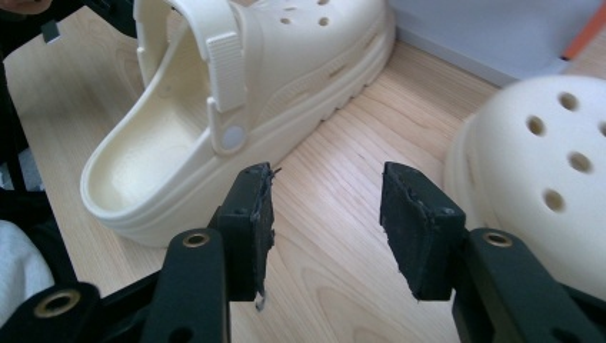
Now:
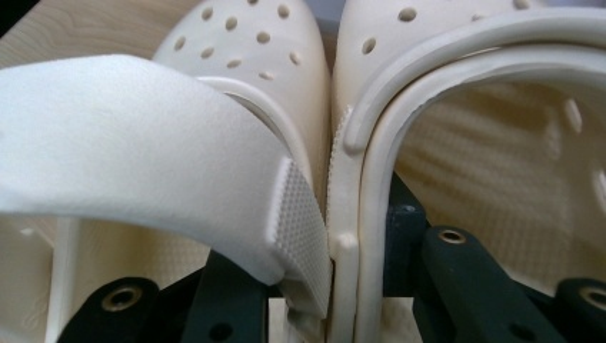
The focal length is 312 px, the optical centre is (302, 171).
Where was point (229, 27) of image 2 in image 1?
out of view
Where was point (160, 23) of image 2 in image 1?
out of view
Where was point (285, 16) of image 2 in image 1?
out of view
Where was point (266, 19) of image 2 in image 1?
out of view
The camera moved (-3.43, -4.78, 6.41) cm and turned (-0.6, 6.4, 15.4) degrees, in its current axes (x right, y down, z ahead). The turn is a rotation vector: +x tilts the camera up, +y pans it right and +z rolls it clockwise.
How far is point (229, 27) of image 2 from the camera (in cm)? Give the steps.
Match in image 1: out of view, so can't triangulate
Depth by eye ≈ 15.1 cm
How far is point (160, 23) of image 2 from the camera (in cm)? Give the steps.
Match in image 1: out of view, so can't triangulate
Depth by eye ≈ 27.8 cm
